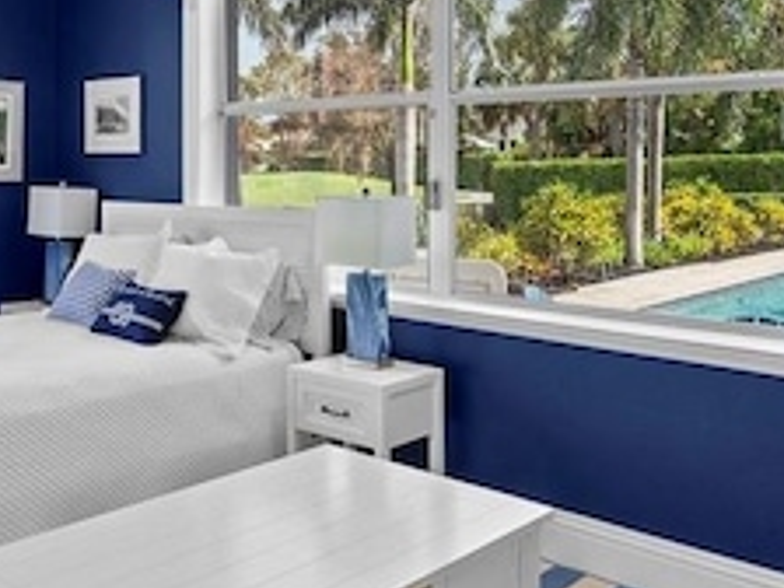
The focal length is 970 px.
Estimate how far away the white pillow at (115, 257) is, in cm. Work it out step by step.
Edge pixels: (81, 244), (157, 261)
Physical size ≈ 31.8 cm
Size in pixels = sqrt((157 - 81)^2 + (261 - 244)^2) = 78 px
Depth = focal length * physical size / size in pixels = 970 * 31.8 / 78 = 395.5 cm
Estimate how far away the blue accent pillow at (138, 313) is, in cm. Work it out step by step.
Edge pixels: (98, 310), (177, 323)
Physical size ≈ 29.0 cm
Size in pixels = sqrt((177 - 98)^2 + (323 - 310)^2) = 80 px
Depth = focal length * physical size / size in pixels = 970 * 29.0 / 80 = 351.6 cm
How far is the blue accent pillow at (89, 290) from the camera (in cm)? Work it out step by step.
Edge pixels: (46, 315), (134, 274)
Physical size ≈ 38.1 cm
Size in pixels = sqrt((134 - 46)^2 + (315 - 274)^2) = 97 px
Depth = focal length * physical size / size in pixels = 970 * 38.1 / 97 = 381.0 cm
